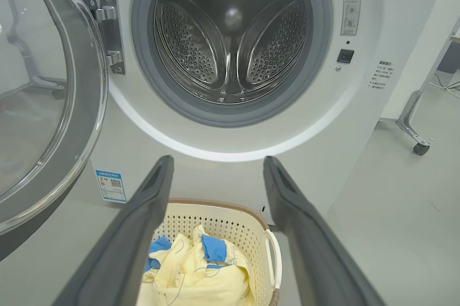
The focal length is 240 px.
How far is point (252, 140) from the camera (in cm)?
49.6
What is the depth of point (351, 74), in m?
0.394
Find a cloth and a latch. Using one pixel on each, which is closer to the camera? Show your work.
Cloth: at (195, 281), depth: about 44.1 cm
Latch: at (105, 14), depth: about 36.3 cm
Compare the depths: 36.3 < 44.1
Answer: latch
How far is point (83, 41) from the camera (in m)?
0.288
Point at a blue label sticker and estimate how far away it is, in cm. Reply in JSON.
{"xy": [110, 179], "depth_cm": 58.2}
